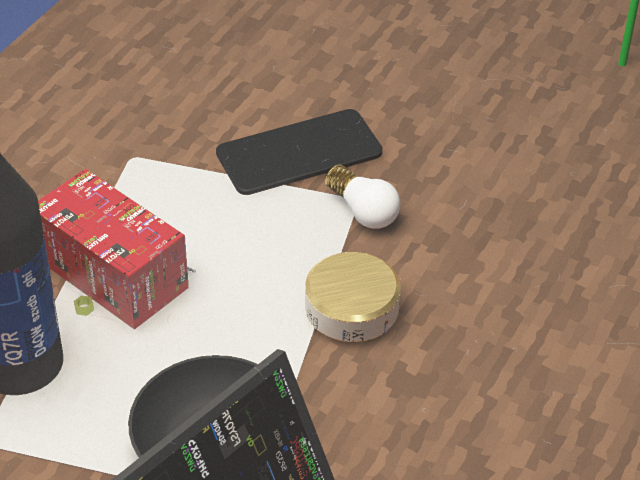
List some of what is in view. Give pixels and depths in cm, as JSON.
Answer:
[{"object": "nut", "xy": [83, 309], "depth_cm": 135.2}, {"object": "phone", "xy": [298, 151], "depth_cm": 150.4}]

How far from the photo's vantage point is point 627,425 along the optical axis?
1282 mm

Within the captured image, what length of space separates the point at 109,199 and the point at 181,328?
0.13 m

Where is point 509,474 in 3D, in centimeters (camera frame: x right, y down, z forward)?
(15.6, 19.3, 124.4)

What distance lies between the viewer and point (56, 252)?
136.9cm

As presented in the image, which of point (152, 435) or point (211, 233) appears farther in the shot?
point (211, 233)

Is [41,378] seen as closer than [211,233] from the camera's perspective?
Yes

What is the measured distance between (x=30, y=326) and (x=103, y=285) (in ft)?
0.37

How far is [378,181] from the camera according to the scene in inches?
55.95

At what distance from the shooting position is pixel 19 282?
47.32 inches

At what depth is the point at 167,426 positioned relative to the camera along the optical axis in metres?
1.26

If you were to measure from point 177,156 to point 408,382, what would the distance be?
0.36 metres

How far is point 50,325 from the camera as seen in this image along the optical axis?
1.27 meters

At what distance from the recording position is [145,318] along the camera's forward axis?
4.432 feet

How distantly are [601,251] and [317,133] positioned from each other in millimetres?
308

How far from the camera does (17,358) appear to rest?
1260 mm

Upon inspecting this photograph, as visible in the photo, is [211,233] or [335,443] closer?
[335,443]

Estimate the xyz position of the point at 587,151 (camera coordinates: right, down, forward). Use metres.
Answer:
(0.270, -0.089, 1.526)
